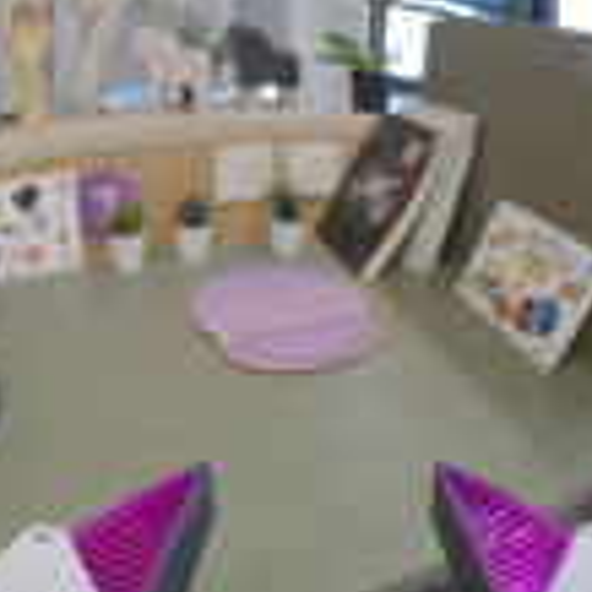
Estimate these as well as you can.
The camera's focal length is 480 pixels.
Camera distance of the spot at pixel (127, 410)? Answer in a sentence. Answer: I'd estimate 0.441 meters.
Which one is closer to the lens, the spot at pixel (133, 241) or the spot at pixel (578, 133), in this image? Answer in a sentence. Answer: The closer one is the spot at pixel (578, 133).
Please report the distance between the lens and the spot at pixel (100, 301). Answer in a sentence. Answer: The spot at pixel (100, 301) sits about 0.616 meters away.
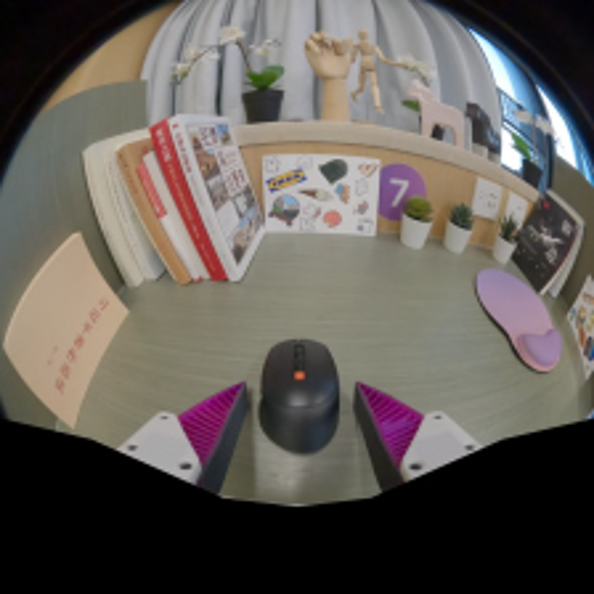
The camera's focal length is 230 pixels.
Camera distance of the spot at pixel (401, 314)? Answer in a sentence. Answer: I'd estimate 0.270 meters.
Which one is closer to the lens, the spot at pixel (200, 128) or the spot at pixel (263, 393), in this image? Answer in a sentence. Answer: The closer one is the spot at pixel (263, 393).
Please report the distance between the lens and the spot at pixel (306, 110). Answer in a sentence. Answer: The spot at pixel (306, 110) sits about 0.489 meters away.
